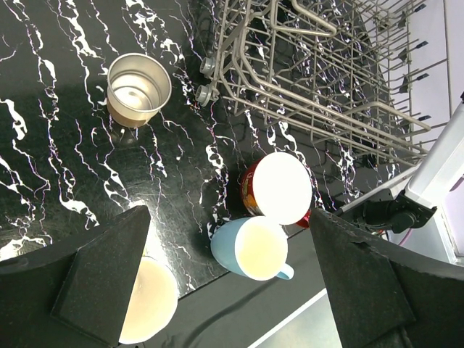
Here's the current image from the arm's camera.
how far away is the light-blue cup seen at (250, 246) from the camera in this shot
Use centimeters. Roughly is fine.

39

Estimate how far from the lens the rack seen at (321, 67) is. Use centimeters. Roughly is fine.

64

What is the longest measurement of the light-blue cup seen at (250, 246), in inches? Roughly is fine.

5

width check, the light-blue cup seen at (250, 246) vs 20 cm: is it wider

no

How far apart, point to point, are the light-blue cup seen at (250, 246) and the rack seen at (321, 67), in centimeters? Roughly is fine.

46

